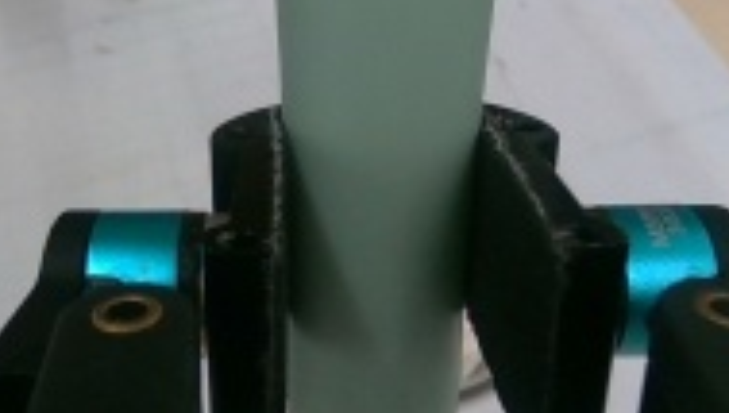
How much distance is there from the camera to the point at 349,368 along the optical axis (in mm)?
106

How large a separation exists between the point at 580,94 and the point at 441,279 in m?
0.416

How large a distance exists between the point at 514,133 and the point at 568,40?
0.442m

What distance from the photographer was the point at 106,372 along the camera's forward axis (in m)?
0.061

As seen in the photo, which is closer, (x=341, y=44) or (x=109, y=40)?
(x=341, y=44)

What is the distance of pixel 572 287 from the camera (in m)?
0.077

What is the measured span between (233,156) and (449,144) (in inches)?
1.00

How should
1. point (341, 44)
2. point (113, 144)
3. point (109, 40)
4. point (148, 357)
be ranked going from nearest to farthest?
point (148, 357)
point (341, 44)
point (113, 144)
point (109, 40)

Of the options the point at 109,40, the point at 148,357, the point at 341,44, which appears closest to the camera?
the point at 148,357

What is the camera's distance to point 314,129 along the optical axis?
0.092 meters

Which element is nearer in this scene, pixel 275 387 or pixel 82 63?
pixel 275 387

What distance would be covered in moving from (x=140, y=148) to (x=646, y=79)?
29.6 centimetres

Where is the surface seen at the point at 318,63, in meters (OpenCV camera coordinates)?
(-0.005, -0.015, 0.087)

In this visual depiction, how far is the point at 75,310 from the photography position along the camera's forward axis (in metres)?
0.068

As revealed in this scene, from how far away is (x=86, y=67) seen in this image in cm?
50.6

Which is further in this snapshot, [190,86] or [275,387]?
[190,86]

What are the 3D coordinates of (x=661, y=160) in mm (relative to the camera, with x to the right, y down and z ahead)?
(159, -26, 468)

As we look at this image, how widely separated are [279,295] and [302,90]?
0.024 m

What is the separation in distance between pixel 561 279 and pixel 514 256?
0.011 meters

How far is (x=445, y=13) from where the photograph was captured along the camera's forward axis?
8.4cm

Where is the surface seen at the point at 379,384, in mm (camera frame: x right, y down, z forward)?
(2, 22, 107)

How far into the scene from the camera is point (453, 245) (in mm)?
100

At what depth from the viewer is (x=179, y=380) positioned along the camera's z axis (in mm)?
61
